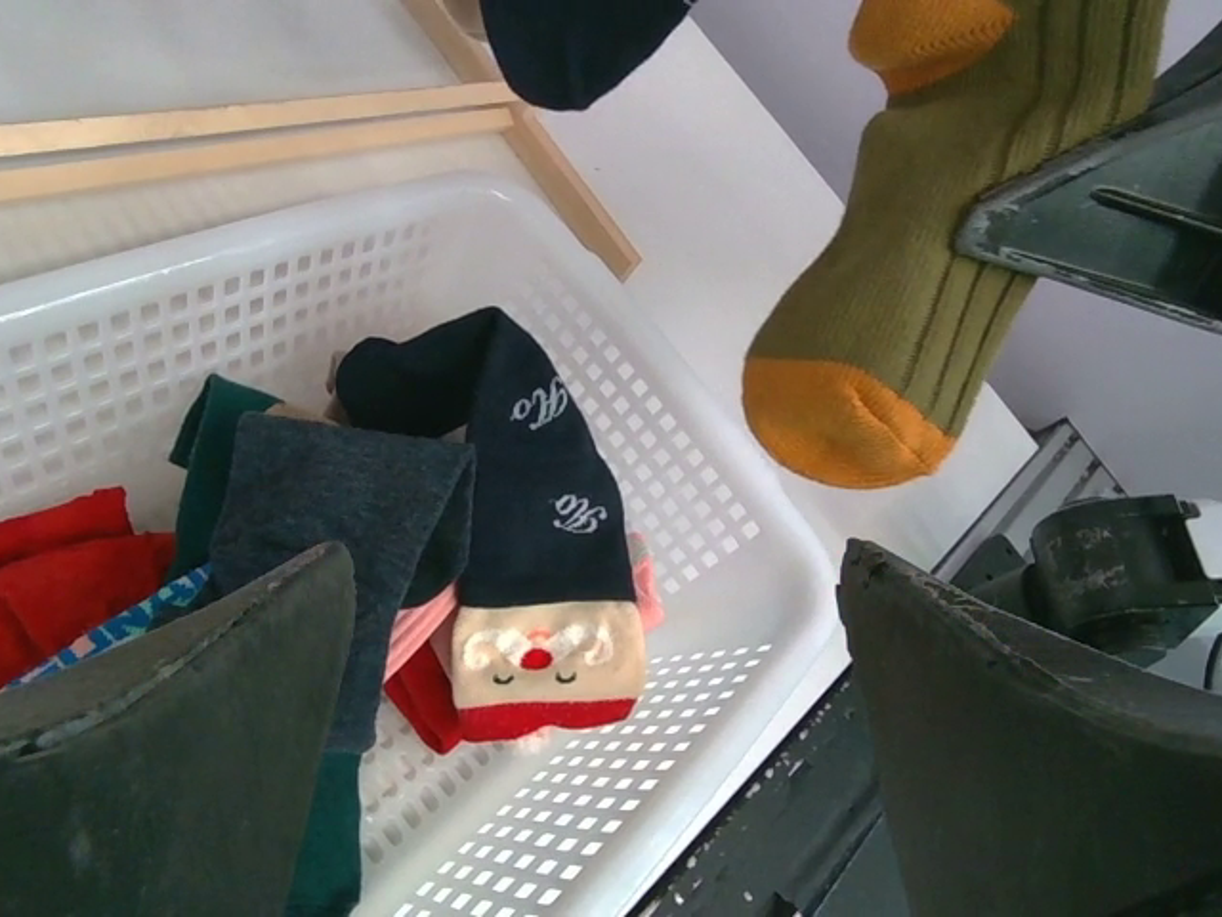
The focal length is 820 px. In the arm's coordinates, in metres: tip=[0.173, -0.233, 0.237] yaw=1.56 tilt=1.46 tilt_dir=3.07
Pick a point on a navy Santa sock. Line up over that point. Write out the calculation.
Navy Santa sock: at (526, 497)
Going straight down, the gripper lands at: (380, 739)
Gap right in the image ≈ 0.043 m
Gap up in the image ≈ 0.097 m
Image right, in the arm's axes = (cos(yaw), sin(yaw)) = (cos(1.56), sin(1.56)) = (0.011, 1.000)
Image up, in the arm's axes = (-sin(yaw), cos(yaw)) = (-1.000, 0.011)
Move = gap right · image right + gap up · image up = 0.043 · (0.011, 1.000) + 0.097 · (-1.000, 0.011) = (-0.097, 0.044) m
Target = tip + move = (0.173, -0.233) + (-0.097, 0.044) = (0.076, -0.189) m
Length of the move = √((-0.097)² + 0.044²) = 0.107 m
Lined up before the move (within 0.02 m)? 0.107 ≥ 0.02, so no
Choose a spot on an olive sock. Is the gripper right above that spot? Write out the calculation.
Olive sock: at (917, 249)
Going straight down, the gripper lands at: (380, 739)
Gap right in the image ≈ 0.088 m
Gap up in the image ≈ 0.104 m
Image right, in the arm's axes = (cos(yaw), sin(yaw)) = (cos(1.56), sin(1.56)) = (0.011, 1.000)
Image up, in the arm's axes = (-sin(yaw), cos(yaw)) = (-1.000, 0.011)
Move = gap right · image right + gap up · image up = 0.088 · (0.011, 1.000) + 0.104 · (-1.000, 0.011) = (-0.103, 0.089) m
Target = tip + move = (0.173, -0.233) + (-0.103, 0.089) = (0.070, -0.144) m
Length of the move = √((-0.103)² + 0.089²) = 0.136 m
Lined up (within 0.02 m)? 0.136 ≥ 0.02, so no
